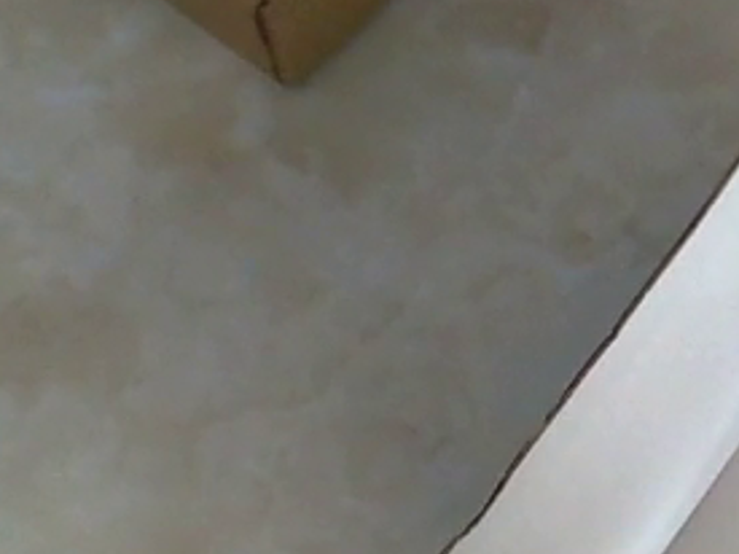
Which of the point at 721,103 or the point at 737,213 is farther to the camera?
the point at 721,103

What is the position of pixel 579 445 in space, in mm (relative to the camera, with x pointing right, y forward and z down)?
(42, 205, 33)

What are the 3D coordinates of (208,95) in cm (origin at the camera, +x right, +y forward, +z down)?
(-5.6, 39.5, -6.4)

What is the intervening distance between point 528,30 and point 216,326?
0.513 ft

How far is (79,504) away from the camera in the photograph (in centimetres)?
35.4

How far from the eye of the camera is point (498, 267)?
0.37 m

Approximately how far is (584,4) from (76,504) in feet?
0.82

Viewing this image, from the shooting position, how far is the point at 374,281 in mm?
370

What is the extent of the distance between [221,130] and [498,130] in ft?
0.32

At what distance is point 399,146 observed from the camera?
0.38 meters

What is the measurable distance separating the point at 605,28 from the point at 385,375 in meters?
0.15

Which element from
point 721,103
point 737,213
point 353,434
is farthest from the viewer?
point 721,103

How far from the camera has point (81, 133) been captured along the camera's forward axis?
39.4cm

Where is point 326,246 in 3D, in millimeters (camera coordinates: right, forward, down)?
(-14, 375, -10)

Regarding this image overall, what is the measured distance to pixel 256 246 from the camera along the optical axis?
37.7cm

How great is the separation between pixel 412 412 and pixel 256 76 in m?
0.14

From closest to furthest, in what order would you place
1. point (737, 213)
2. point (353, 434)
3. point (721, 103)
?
1. point (737, 213)
2. point (353, 434)
3. point (721, 103)

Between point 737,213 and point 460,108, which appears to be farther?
point 460,108

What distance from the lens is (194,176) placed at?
1.267 ft

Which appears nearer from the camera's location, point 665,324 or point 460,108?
point 665,324

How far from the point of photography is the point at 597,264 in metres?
0.36

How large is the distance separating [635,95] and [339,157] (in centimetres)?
11.0

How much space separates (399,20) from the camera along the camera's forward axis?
0.40 metres
